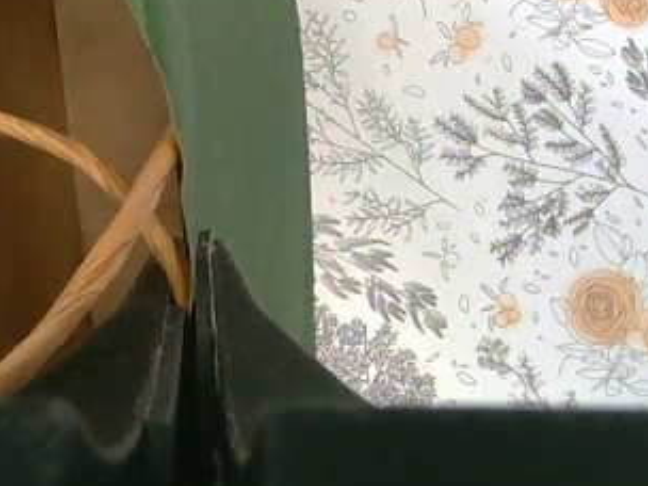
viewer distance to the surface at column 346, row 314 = 0.44m
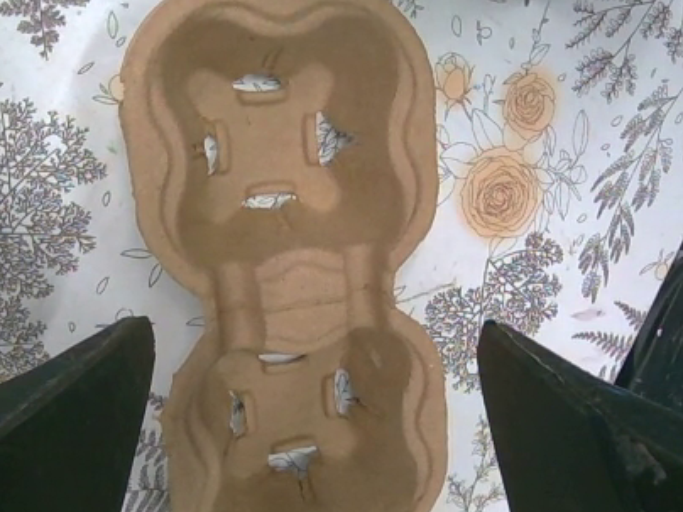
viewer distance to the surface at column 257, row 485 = 0.27m
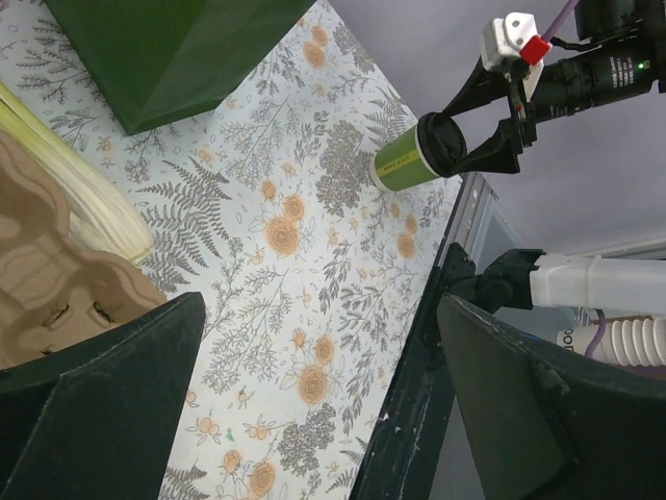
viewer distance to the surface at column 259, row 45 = 0.34m
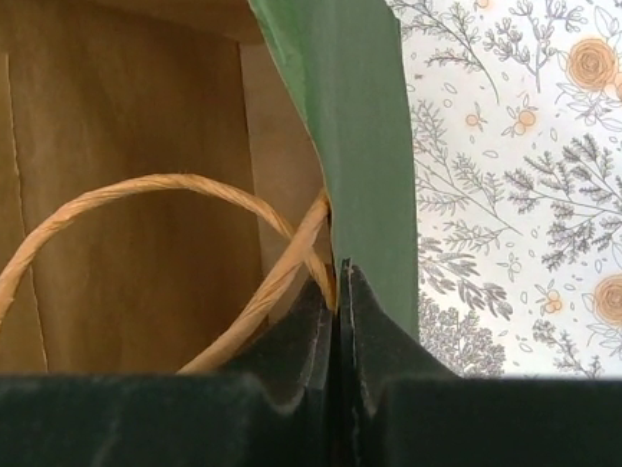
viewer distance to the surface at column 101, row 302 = 0.23m
